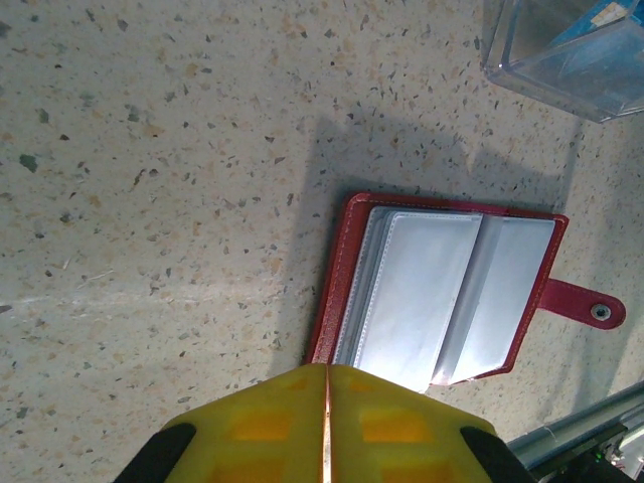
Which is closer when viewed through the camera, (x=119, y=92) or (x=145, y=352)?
(x=119, y=92)

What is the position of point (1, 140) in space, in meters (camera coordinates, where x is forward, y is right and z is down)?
(0.091, -0.075, -0.024)

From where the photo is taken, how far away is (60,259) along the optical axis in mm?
106

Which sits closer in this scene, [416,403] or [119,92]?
[416,403]

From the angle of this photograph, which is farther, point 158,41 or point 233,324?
point 233,324

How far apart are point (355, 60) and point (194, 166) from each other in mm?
63

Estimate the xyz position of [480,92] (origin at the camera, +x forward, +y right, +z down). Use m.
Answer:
(0.163, 0.066, -0.062)

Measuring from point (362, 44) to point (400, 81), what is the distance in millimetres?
21

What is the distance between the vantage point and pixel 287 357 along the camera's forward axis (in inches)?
6.31

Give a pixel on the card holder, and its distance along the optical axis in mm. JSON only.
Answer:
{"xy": [443, 297], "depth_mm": 182}

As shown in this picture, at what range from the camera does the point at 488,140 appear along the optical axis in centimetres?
17.6

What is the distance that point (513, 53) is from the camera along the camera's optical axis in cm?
16.2

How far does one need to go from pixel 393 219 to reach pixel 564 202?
0.141 meters

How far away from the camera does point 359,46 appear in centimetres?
12.8

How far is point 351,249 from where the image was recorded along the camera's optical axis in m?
0.147

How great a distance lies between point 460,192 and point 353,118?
70 millimetres

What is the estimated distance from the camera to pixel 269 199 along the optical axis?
0.131 meters

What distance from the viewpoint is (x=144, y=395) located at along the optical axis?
0.133 metres
